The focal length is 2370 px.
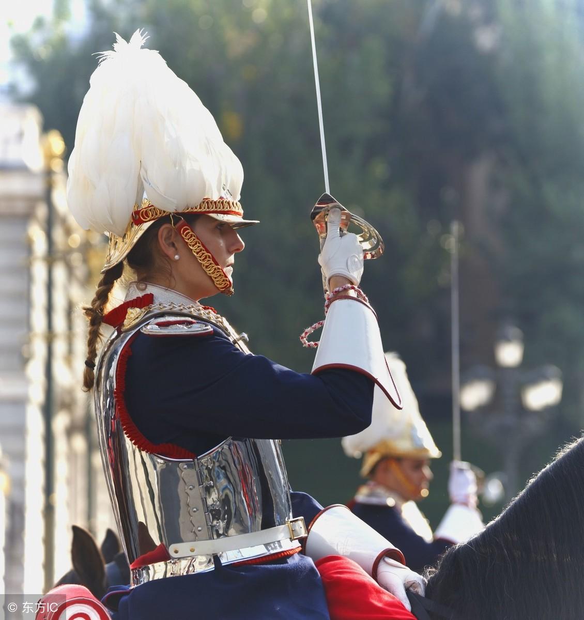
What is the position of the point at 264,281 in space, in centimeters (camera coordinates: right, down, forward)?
(-67, -70, 5897)

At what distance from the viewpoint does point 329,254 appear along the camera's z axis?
6.43m

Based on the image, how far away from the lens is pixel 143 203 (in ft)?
21.8

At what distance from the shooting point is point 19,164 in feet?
109

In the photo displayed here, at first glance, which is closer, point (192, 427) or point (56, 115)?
point (192, 427)

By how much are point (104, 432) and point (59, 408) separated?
33.3m

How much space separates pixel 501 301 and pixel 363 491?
57710mm

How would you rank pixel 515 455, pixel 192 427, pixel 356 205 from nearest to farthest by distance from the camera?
pixel 192 427, pixel 515 455, pixel 356 205

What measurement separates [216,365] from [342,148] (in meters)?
57.7

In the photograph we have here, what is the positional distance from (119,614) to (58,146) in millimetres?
23400

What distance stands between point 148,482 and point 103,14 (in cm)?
5834

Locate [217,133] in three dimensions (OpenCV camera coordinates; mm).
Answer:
(-217, -513, 6891)

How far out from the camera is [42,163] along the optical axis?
120 feet

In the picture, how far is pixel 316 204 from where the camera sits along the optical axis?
261 inches

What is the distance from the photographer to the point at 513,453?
32156 millimetres

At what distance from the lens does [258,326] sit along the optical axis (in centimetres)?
5781

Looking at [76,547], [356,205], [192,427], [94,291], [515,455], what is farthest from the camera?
[356,205]

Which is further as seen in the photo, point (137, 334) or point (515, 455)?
point (515, 455)

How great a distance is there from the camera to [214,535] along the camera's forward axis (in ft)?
20.1

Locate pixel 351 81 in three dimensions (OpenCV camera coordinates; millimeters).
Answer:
(1566, -6037, 62719)

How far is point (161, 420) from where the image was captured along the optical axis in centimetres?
618

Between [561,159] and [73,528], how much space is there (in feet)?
193

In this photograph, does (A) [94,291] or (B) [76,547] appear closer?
(A) [94,291]
